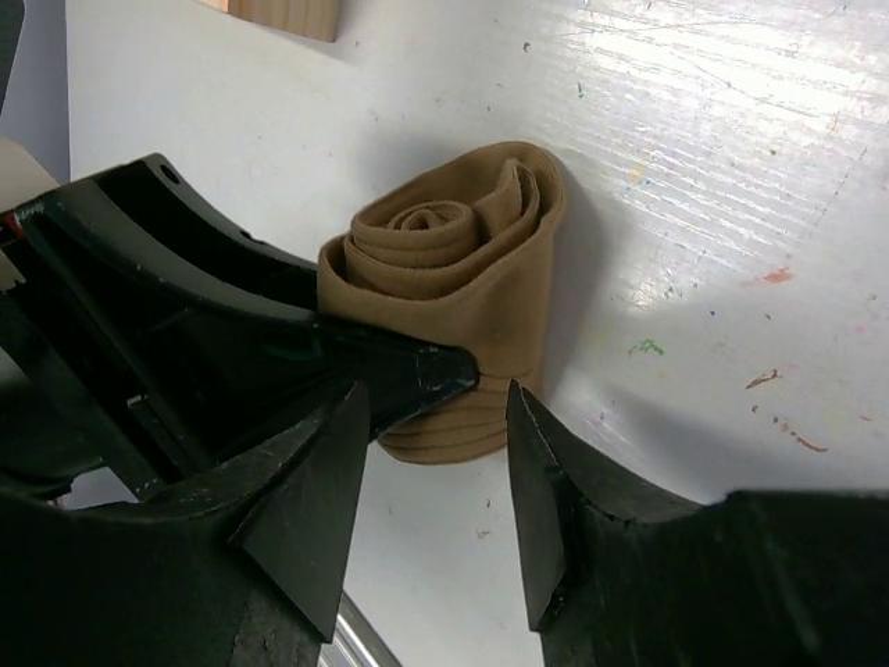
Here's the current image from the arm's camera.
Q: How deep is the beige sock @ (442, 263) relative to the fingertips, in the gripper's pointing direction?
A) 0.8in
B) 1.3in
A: B
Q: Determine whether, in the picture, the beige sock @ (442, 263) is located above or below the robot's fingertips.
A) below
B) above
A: B
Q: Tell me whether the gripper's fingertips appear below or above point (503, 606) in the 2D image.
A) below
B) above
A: B
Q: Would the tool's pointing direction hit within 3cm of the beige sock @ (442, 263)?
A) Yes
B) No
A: A
